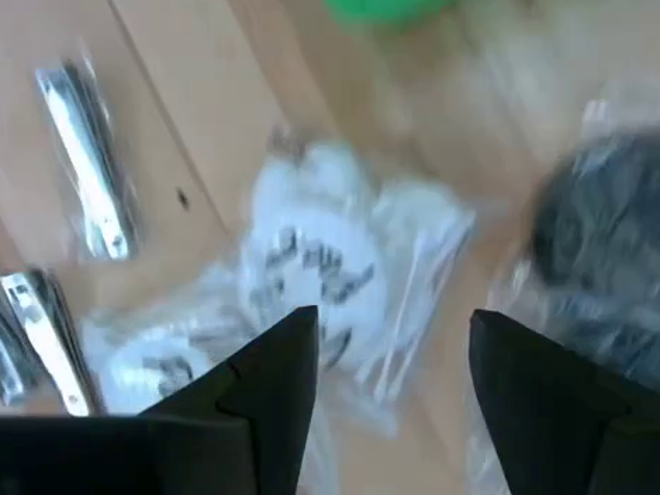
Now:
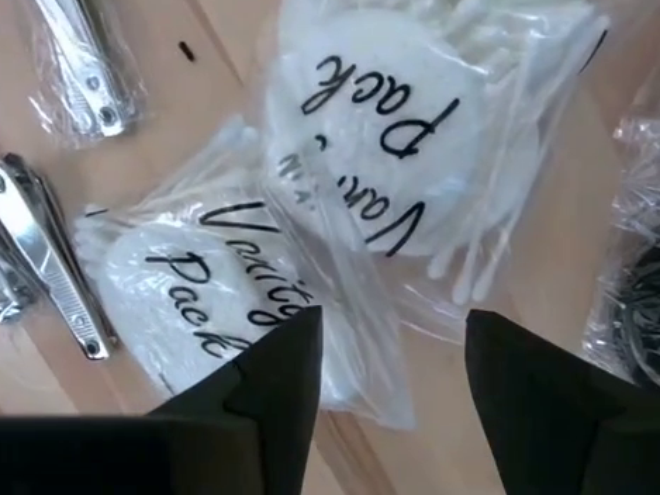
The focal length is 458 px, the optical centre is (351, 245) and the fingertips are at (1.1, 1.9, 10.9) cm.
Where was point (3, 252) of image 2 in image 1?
[14, 343]
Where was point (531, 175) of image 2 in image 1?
[428, 312]
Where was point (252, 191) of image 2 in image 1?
[228, 317]
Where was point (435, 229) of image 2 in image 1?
[360, 350]
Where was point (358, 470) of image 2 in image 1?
out of view
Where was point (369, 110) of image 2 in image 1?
[314, 268]
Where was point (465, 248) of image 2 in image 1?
[382, 361]
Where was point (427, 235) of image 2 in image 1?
[354, 353]
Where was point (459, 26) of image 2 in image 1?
[375, 220]
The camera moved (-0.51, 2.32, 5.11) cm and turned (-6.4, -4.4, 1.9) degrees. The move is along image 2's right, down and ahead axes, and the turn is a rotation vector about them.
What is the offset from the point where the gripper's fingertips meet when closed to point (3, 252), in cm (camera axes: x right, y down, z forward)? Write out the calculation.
Same point in image 1: (14, 343)
Lens distortion: small
With the camera's turn undone = (14, 343) rotated by (6.4, 4.4, -1.9) degrees = (73, 297)
Parallax in x = 73 − 3 = 70 px
Pixels from centre = 73 − 351 = -278 px
Depth = (focal length × move right − pixels from centre × move ahead) / parallax = (458 × (-0.51) − (-278) × 5.11) / 70 = (-233.58 − (-1420.58)) / 70 = 1187 / 70 = 17.0 cm
Right of the camera ≈ -13.1 cm
Down from the camera ≈ 0.3 cm
Offset = (right, down, depth) − fingertips = (-13.1, 0.3, 17.0) − (1.1, 1.9, 10.9) = (-14.2, -1.6, 6.1) cm
Between the fingers? no
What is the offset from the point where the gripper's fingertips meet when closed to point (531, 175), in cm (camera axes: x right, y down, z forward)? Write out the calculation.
Same point in image 1: (428, 312)
Lens distortion: small
With the camera's turn undone = (428, 312) rotated by (6.4, 4.4, -1.9) degrees = (465, 258)
Parallax in y = 258 − 175 = 83 px
Pixels from centre = 258 − 245 = 13 px
Depth = (focal length × move down − pixels from centre × move ahead) / parallax = (458 × 2.32 − 13 × 5.11) / 83 = (1062.56 − 66.43) / 83 = 996.13 / 83 = 12.0 cm
Right of the camera = (x − centre x) × depth / focal length = (531 − 351) × 12.0 / 458 = 4.7 cm
Down from the camera = (y − centre y) × depth / focal length = (175 − 245) × 12.0 / 458 = -1.8 cm
Offset = (right, down, depth) − fingertips = (4.7, -1.8, 12.0) − (1.1, 1.9, 10.9) = (3.6, -3.7, 1.1) cm
Between the fingers? no
